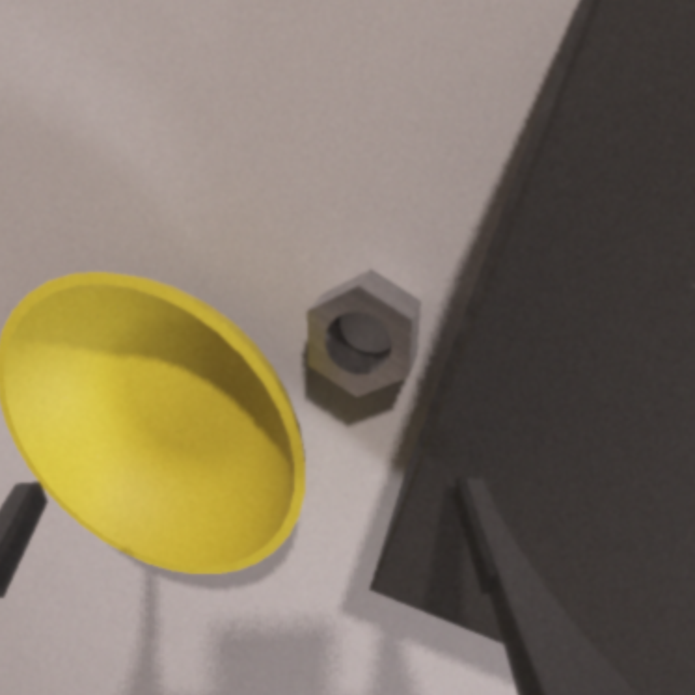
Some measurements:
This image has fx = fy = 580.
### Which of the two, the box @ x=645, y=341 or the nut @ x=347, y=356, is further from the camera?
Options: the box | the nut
the nut

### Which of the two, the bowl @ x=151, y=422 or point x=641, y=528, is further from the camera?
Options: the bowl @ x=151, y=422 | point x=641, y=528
the bowl @ x=151, y=422

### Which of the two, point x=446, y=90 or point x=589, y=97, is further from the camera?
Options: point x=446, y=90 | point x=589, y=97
point x=446, y=90

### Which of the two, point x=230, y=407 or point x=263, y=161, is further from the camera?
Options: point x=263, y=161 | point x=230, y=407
point x=230, y=407

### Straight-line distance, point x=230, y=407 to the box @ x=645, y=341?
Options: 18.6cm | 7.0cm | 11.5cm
11.5cm

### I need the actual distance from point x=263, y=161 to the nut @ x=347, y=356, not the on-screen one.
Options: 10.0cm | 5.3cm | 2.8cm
5.3cm

